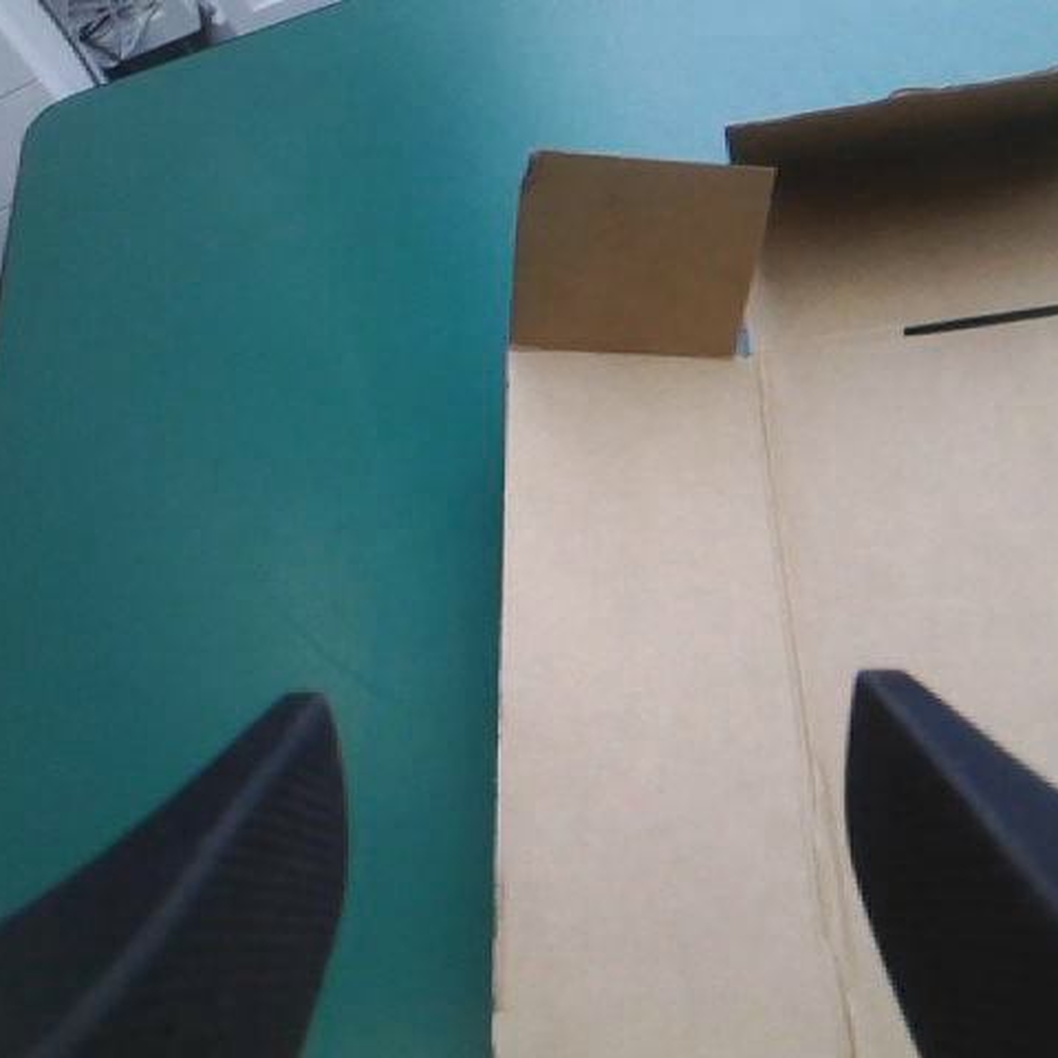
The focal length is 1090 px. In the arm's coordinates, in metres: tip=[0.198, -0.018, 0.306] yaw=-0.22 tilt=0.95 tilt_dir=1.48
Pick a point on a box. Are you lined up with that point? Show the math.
Box: at (981, 461)
Going straight down, the gripper lands at: (747, 1018)
Offset right in the image: about 0.103 m
Offset up in the image: about 0.179 m
Image right, in the arm's axes = (cos(yaw), sin(yaw)) = (cos(-0.22), sin(-0.22)) = (0.976, -0.218)
Image up, in the arm's axes = (-sin(yaw), cos(yaw)) = (0.218, 0.976)
Move = offset right * image right + offset up * image up = 0.103 * (0.976, -0.218) + 0.179 * (0.218, 0.976) = (0.140, 0.152) m
Target = tip + move = (0.198, -0.018) + (0.140, 0.152) = (0.338, 0.134) m
Distance to move = sqrt(0.140^2 + 0.152^2) = 0.207 m
Lined up (within 0.02 m)? 0.207 >= 0.02, so no
